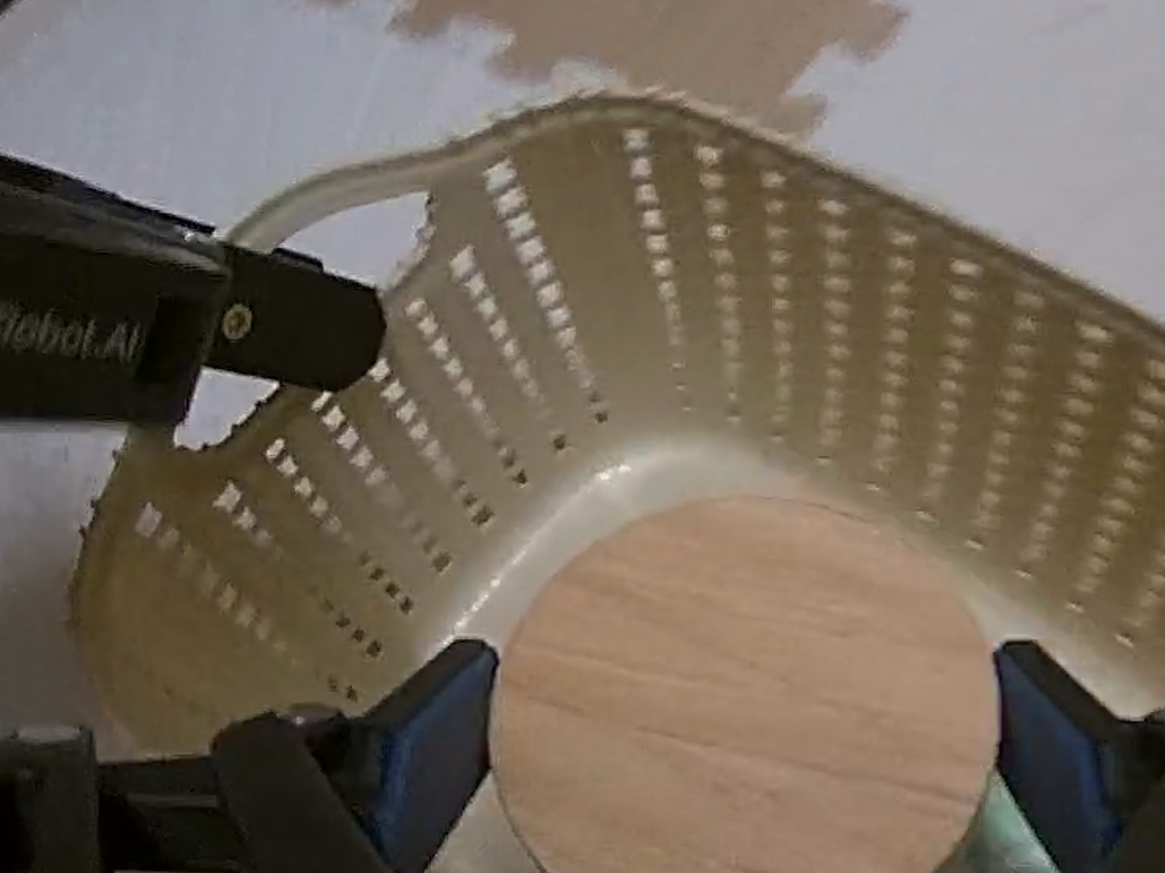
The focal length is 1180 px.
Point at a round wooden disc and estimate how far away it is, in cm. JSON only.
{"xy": [749, 704], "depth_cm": 12.8}
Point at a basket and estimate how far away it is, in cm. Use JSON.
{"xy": [644, 305], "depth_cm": 23.7}
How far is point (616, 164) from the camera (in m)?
0.207
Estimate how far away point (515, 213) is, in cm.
21.0
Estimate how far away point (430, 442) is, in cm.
22.4
